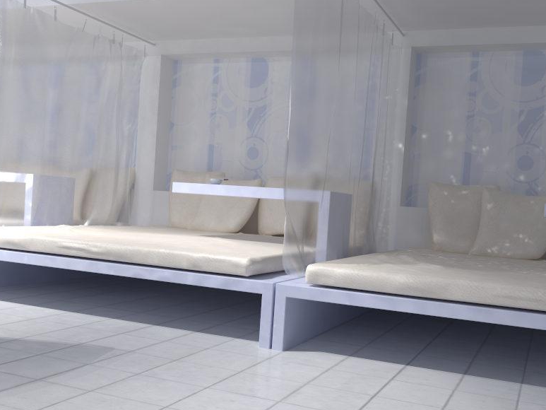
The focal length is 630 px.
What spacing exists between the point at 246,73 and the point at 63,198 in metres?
1.85

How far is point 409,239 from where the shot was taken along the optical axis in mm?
4590

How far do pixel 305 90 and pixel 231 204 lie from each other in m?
2.13

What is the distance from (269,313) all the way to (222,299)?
54.7 inches

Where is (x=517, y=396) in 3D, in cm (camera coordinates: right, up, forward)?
(91, -71, 227)

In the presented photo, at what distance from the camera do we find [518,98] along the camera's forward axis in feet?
14.7

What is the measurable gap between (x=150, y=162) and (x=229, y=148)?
72 cm

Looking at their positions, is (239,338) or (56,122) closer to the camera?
(239,338)

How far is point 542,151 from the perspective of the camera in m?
4.40

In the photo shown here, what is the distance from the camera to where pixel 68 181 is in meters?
4.73

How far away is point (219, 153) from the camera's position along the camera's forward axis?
551cm

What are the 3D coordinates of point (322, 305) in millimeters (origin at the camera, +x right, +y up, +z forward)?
(257, -524, 3235)

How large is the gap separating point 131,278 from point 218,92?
5.86ft

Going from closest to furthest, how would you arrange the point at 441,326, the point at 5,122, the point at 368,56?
the point at 441,326 → the point at 368,56 → the point at 5,122

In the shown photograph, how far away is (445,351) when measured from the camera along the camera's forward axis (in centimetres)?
297

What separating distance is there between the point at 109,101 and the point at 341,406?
3.69 metres

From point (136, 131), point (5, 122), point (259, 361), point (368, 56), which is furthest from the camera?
point (136, 131)

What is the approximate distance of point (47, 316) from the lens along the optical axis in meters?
3.27

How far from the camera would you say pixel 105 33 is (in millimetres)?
5455

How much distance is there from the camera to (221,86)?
5.52 m

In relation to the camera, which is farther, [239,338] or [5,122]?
[5,122]

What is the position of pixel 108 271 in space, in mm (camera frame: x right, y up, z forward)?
(-829, -338, 3203)

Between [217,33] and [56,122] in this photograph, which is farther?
[217,33]
